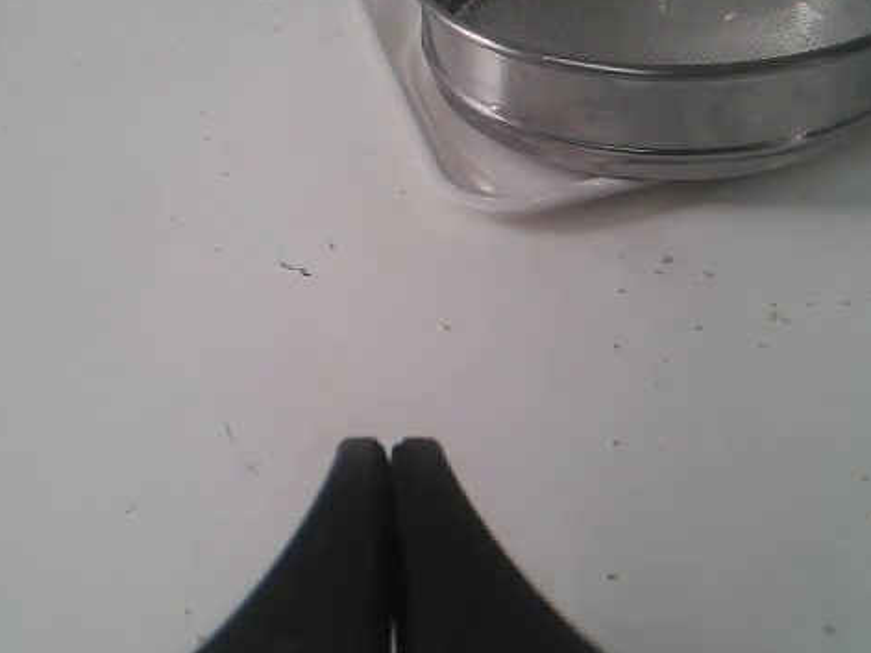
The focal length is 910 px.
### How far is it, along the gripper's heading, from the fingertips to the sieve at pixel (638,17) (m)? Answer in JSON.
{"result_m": 0.317}

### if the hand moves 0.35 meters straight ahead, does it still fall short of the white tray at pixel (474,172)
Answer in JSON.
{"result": false}

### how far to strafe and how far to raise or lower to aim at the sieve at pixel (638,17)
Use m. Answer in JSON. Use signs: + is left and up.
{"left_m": -0.116, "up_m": 0.031}

